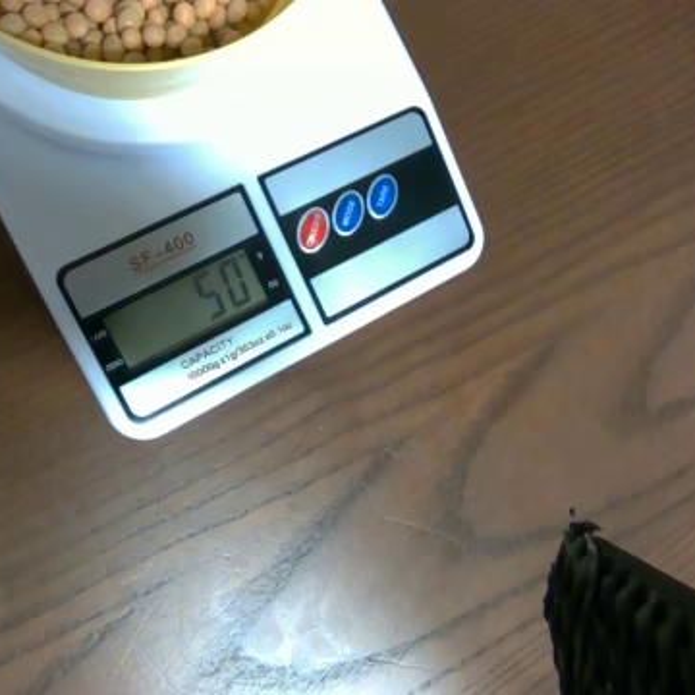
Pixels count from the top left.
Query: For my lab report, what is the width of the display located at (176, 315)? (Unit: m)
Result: 0.020 m.
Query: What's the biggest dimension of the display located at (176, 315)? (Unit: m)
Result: 0.051 m.
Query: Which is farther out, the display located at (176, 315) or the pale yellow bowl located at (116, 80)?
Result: The display.
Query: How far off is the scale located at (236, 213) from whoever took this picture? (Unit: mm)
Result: 207 mm.
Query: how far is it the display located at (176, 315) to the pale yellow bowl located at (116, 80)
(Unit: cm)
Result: 7.3 cm.
